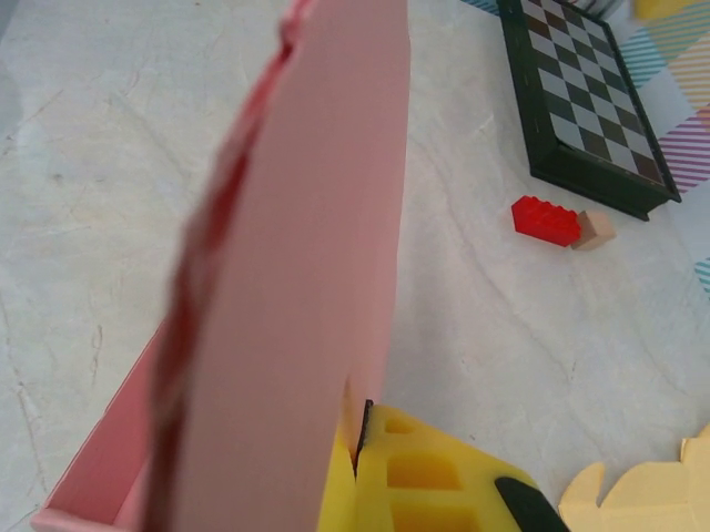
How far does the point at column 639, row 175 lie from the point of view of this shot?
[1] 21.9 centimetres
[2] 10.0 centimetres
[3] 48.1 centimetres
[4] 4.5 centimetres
[3] 48.1 centimetres
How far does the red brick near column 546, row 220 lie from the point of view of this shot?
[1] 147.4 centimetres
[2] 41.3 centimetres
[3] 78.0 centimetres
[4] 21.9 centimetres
[2] 41.3 centimetres
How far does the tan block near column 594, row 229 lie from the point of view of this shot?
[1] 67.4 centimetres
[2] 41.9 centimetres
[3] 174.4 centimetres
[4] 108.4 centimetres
[2] 41.9 centimetres
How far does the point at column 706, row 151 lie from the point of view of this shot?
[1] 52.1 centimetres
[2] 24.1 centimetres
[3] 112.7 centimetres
[1] 52.1 centimetres
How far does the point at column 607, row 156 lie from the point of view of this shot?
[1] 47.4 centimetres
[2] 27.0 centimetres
[1] 47.4 centimetres
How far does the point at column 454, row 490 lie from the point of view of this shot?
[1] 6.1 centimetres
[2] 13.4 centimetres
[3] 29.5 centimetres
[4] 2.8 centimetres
[1] 6.1 centimetres
